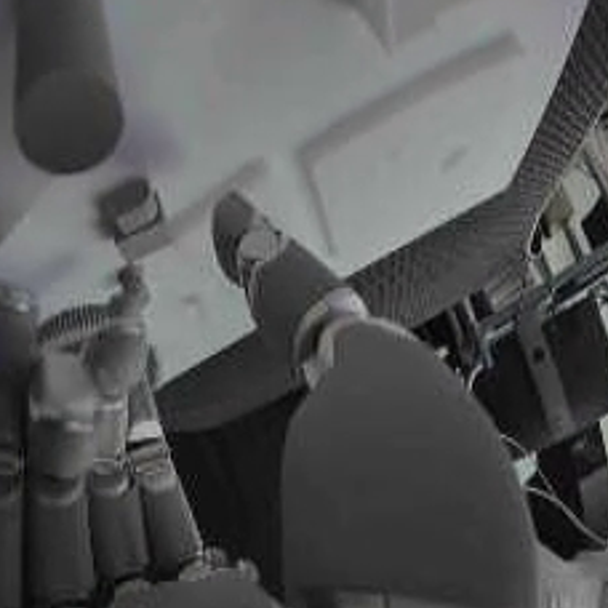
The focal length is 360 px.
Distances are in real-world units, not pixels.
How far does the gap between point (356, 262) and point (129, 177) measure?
0.198 metres

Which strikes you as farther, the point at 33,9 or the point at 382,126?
the point at 382,126

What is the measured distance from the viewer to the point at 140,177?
0.397 ft

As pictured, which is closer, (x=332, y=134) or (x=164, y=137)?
(x=164, y=137)

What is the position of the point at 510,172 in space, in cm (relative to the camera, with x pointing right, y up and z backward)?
(16.5, 8.5, -26.3)

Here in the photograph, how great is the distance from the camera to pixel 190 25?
8.7 centimetres

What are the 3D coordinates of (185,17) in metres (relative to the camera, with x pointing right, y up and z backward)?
(-0.028, 0.064, -0.084)

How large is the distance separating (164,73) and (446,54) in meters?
0.117

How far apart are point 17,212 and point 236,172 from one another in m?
0.087

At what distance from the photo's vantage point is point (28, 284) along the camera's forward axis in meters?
0.127

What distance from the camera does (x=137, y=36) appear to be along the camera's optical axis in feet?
0.265

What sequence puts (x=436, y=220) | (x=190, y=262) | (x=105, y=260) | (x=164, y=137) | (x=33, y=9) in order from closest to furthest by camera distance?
(x=33, y=9) < (x=164, y=137) < (x=105, y=260) < (x=190, y=262) < (x=436, y=220)

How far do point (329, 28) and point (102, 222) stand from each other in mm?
103

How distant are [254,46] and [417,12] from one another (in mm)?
51

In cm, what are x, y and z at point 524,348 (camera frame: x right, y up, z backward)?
(68.1, -8.6, -101.8)

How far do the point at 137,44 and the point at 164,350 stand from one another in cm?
21.1

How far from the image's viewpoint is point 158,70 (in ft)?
0.304

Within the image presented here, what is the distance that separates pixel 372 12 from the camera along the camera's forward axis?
0.314 ft

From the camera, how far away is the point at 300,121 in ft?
0.457

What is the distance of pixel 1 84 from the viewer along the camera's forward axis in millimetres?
65

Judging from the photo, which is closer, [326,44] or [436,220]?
[326,44]

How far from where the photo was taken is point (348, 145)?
15.6 cm

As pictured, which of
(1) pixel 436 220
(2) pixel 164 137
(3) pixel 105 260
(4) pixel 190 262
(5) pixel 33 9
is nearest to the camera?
(5) pixel 33 9
